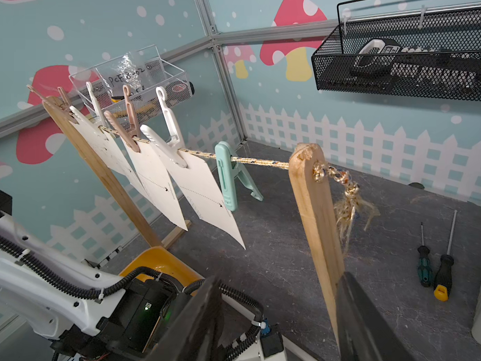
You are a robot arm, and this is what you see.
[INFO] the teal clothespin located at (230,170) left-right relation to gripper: left
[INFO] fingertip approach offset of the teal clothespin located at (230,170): 11 centimeters
